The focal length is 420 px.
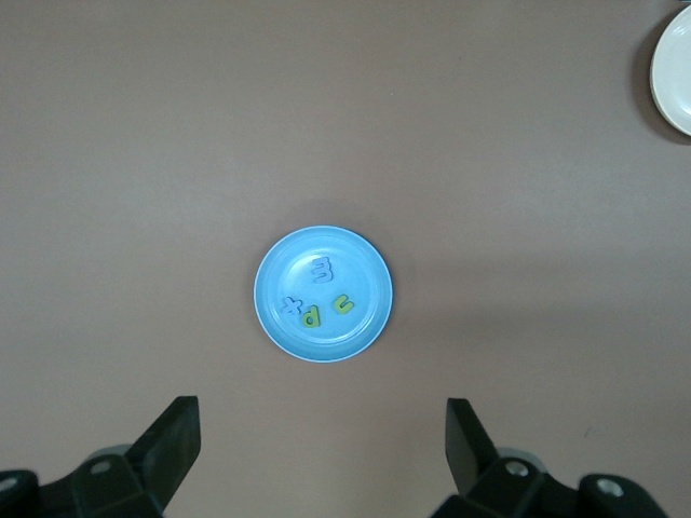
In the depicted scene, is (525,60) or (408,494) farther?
(408,494)

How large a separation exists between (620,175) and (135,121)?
723 millimetres

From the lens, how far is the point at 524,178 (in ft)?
2.033

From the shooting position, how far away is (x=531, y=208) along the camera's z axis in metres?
0.623

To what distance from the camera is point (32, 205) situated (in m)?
0.617

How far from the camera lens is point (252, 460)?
0.651 meters

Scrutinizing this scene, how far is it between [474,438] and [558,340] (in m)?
0.597

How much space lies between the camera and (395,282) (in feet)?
2.067

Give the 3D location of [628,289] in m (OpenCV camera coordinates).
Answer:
(0.428, 0.040, 0.635)

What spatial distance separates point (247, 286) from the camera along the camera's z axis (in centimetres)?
62.9

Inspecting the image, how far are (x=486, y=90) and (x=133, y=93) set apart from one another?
516 millimetres

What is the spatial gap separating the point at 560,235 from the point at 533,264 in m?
0.059

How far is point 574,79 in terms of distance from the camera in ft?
1.995

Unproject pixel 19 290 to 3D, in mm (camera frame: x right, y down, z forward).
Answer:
(-498, 41, 627)

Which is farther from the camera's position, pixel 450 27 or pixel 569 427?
pixel 569 427

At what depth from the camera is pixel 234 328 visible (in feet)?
2.080

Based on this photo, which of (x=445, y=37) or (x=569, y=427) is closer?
(x=445, y=37)
